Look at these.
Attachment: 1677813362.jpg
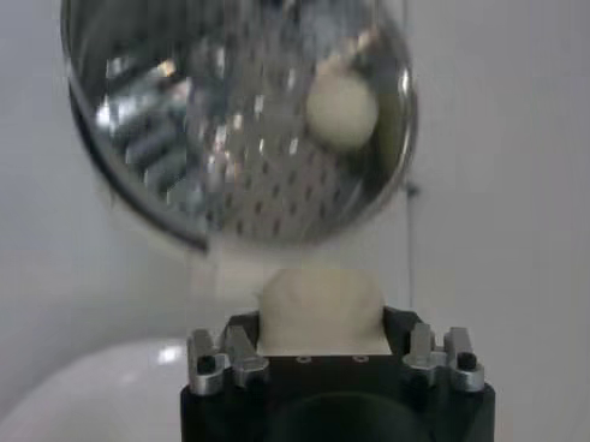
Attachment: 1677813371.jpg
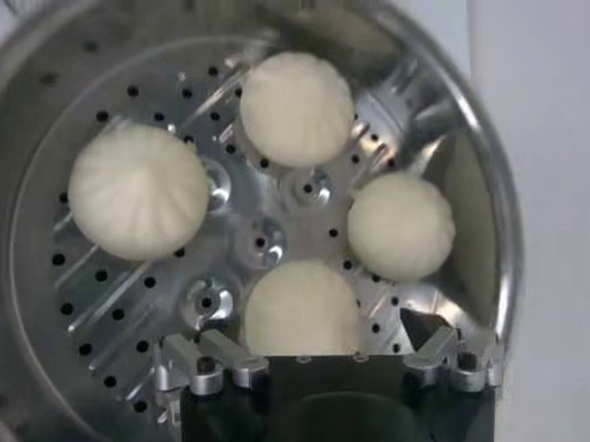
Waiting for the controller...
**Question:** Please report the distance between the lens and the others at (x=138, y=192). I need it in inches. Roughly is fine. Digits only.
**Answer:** 8

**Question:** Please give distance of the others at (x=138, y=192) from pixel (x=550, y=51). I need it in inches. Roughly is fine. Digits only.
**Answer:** 19

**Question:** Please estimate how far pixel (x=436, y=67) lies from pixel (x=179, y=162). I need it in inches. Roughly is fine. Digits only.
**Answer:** 7

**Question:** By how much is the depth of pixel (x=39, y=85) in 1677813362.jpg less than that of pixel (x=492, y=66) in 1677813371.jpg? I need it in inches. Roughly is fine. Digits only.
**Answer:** 3

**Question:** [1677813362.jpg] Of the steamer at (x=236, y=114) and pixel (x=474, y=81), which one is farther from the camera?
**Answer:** pixel (x=474, y=81)

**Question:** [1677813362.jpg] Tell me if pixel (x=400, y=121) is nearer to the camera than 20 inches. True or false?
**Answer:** True

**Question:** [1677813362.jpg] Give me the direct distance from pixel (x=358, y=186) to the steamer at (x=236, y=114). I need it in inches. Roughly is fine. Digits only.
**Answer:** 5

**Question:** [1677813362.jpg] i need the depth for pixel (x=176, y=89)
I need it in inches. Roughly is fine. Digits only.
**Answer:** 14

